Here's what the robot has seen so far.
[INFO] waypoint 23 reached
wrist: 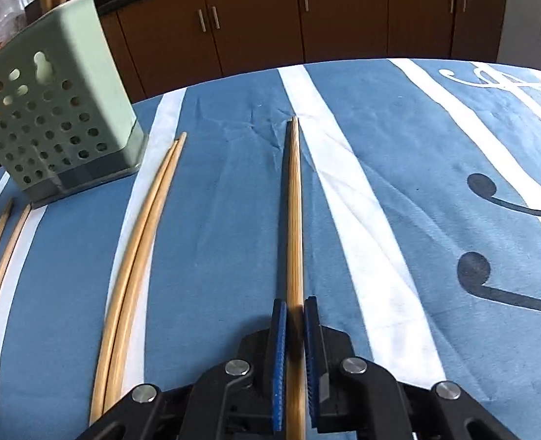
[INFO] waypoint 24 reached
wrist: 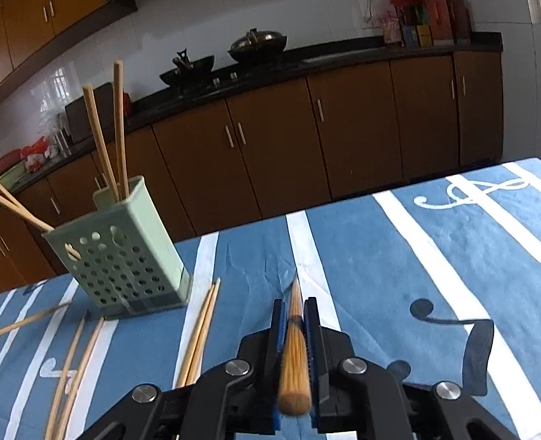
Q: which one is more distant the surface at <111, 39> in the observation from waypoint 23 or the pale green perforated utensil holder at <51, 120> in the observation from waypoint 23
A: surface at <111, 39> in the observation from waypoint 23
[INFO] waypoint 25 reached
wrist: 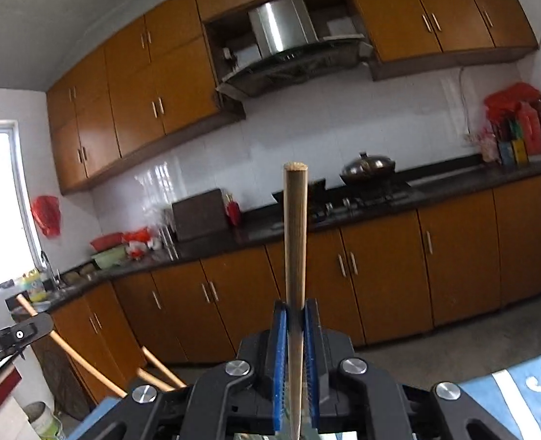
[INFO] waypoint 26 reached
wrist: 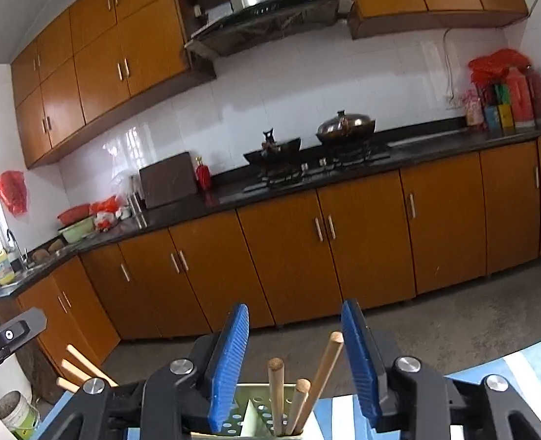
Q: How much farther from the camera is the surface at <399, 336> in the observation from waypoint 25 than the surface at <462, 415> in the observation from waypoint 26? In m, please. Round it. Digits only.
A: 1.35
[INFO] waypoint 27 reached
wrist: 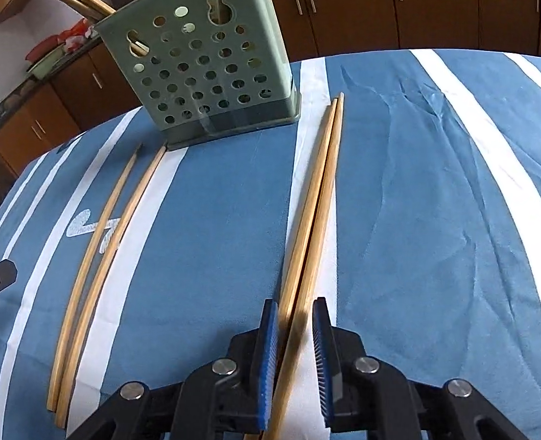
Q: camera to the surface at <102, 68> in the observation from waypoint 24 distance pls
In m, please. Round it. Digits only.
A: 1.62
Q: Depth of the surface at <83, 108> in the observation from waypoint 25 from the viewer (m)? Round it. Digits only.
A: 1.88
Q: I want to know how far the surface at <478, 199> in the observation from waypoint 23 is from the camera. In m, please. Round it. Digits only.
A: 0.15
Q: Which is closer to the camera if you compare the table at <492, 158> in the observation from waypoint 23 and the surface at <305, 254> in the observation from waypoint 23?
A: surface at <305, 254> in the observation from waypoint 23
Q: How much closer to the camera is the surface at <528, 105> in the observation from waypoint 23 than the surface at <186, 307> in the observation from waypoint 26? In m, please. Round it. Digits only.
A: 1.38
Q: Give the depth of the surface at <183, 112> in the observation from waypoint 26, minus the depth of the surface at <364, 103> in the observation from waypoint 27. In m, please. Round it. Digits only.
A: 1.63
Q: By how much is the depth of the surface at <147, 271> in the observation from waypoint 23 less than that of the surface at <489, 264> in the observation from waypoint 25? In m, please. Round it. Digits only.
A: 1.05
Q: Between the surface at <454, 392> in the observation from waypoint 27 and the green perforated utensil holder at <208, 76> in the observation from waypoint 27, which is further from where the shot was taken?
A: green perforated utensil holder at <208, 76> in the observation from waypoint 27
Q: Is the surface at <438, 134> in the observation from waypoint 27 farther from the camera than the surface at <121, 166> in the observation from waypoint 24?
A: No
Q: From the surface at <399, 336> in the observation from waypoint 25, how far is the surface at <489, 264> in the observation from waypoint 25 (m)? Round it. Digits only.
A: 0.61
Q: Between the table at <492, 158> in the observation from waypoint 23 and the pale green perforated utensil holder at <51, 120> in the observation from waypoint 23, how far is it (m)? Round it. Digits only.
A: 0.32
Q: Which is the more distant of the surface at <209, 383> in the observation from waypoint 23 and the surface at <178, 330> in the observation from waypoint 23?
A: surface at <178, 330> in the observation from waypoint 23
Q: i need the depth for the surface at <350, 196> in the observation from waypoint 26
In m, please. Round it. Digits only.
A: 1.28
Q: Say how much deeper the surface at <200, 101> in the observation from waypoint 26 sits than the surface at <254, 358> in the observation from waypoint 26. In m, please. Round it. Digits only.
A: 0.41
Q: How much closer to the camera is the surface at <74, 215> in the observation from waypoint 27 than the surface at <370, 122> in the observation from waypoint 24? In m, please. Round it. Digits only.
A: 1.09
